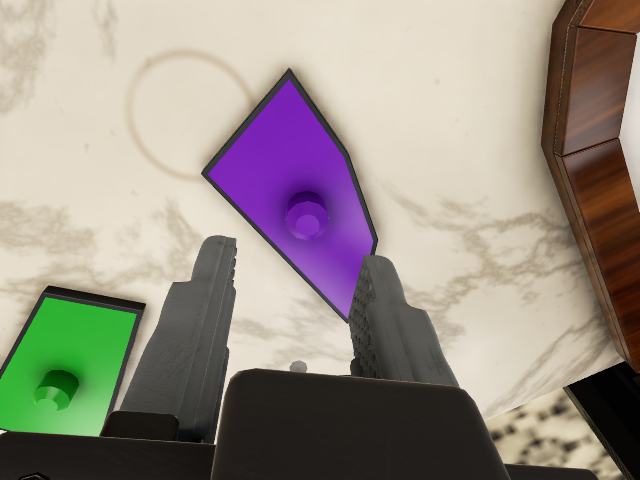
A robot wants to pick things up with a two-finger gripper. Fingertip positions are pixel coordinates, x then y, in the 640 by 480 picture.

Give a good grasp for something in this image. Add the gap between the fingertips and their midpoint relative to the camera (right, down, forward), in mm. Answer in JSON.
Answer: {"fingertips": [[266, 215], [348, 209]], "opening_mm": 44, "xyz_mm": [-7, -14, 237]}

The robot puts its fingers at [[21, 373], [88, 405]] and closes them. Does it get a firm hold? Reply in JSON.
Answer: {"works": true}

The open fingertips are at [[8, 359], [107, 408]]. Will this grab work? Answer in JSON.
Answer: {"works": true}

